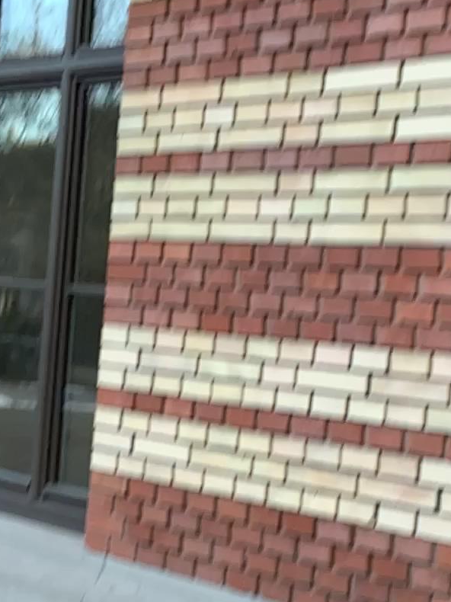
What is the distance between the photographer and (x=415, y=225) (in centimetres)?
327

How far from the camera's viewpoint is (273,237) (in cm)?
359

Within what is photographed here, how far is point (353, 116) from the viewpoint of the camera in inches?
135

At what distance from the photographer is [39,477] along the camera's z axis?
15.9 ft

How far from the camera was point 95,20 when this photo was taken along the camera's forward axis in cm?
469

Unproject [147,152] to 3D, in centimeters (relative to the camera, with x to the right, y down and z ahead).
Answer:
(-25, -48, 397)

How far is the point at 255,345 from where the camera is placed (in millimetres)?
3603

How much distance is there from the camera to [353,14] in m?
3.46

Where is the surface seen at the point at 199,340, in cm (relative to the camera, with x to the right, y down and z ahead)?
(-8, 12, 376)

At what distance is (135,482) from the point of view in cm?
390

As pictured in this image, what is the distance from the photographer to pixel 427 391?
126 inches
